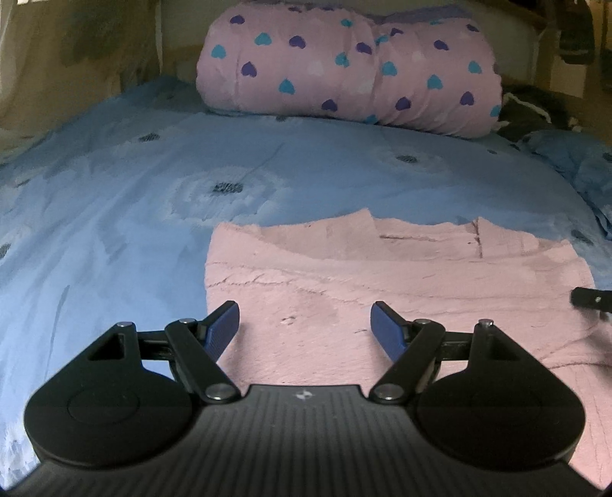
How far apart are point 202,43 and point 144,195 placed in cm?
121.7

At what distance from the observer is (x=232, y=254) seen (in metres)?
0.23

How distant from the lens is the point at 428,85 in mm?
594

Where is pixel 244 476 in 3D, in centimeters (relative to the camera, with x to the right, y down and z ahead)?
(-1.1, 4.1, 3.6)

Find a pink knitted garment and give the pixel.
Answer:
(384, 296)

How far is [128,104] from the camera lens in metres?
0.90

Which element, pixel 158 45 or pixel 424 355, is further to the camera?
pixel 158 45

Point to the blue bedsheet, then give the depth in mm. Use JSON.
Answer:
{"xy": [115, 214], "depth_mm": 325}

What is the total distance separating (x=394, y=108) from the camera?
65.5cm

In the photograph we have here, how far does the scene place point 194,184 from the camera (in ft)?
1.29

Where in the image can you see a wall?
[57, 57]

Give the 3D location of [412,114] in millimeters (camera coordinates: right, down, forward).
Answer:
(279, -329, 662)

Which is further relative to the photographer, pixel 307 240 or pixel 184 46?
pixel 184 46

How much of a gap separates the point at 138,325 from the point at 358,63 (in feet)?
2.29

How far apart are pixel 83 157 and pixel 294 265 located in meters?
0.62

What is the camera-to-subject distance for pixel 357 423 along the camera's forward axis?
50 millimetres

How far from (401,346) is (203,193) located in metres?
0.34

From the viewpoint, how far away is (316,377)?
14.6 cm

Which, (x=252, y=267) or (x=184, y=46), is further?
(x=184, y=46)

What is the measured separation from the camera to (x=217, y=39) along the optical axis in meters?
0.60
